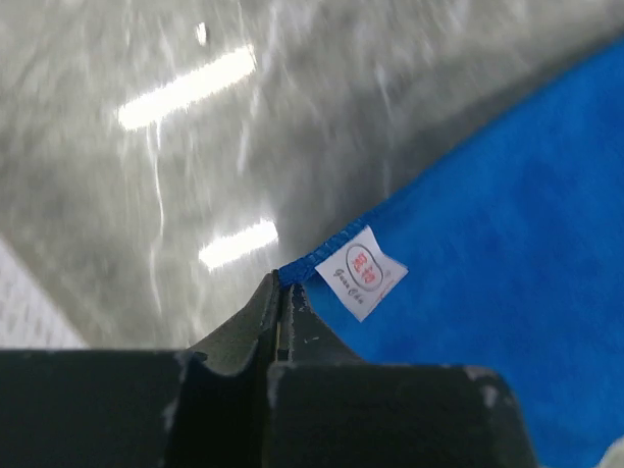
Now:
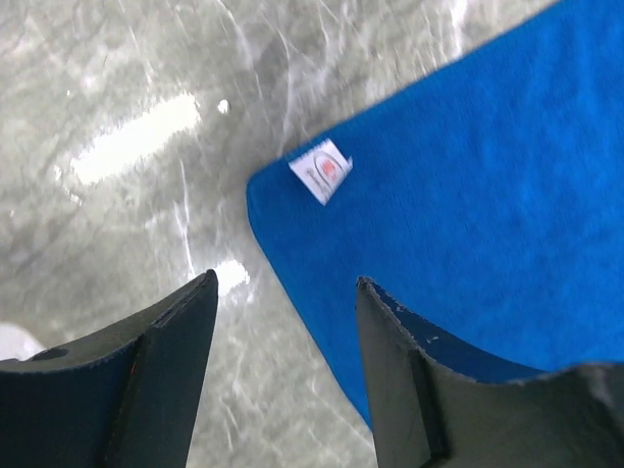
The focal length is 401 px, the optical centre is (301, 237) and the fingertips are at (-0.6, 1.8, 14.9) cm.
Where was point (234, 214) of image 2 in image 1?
[205, 150]
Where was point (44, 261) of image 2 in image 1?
[18, 169]
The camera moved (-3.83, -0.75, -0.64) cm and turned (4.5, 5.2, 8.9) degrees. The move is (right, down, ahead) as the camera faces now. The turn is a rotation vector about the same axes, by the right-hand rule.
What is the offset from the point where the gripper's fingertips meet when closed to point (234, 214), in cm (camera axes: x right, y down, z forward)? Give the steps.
Match in image 1: (205, 150)
Lens distortion: small
With the camera's turn undone = (205, 150) rotated by (-4.5, -5.2, -8.9) degrees = (157, 199)
Shift in x = 157 - 234 = -77 px
Pixels from centre = 157 - 301 = -144 px
Depth = (focal length · move right - pixels from centre · move ahead) / shift = (401 · (-3.83) - (-144) · (-0.64)) / (-77) = (-1535.83 - 92.16) / (-77) = -1627.99 / (-77) = 21.1 cm
Right of the camera = (x - centre x) · depth / focal length = (234 - 301) · 21.1 / 401 = -3.5 cm
Down from the camera = (y - centre y) · depth / focal length = (214 - 237) · 21.1 / 401 = -1.2 cm
Offset = (right, down, depth) - fingertips = (-3.5, -1.2, 21.1) - (-0.6, 1.8, 14.9) = (-2.9, -3.0, 6.2) cm
Between the fingers? no
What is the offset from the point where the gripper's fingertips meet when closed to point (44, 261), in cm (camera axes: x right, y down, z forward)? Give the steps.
Match in image 1: (18, 169)
Lens distortion: small
With the camera's turn undone = (18, 169) rotated by (-4.5, -5.2, -8.9) degrees = (-44, 247)
Shift in x = -44 - 44 = -88 px
Pixels from centre = -44 - 301 = -345 px
Depth = (focal length · move right - pixels from centre · move ahead) / shift = (401 · (-3.83) - (-345) · (-0.64)) / (-88) = (-1535.83 - 220.8) / (-88) = -1756.63 / (-88) = 20.0 cm
Right of the camera ≈ -13.0 cm
Down from the camera ≈ 1.2 cm
Offset = (right, down, depth) - fingertips = (-13.0, 1.2, 20.0) - (-0.6, 1.8, 14.9) = (-12.4, -0.6, 5.1) cm
Between the fingers? no
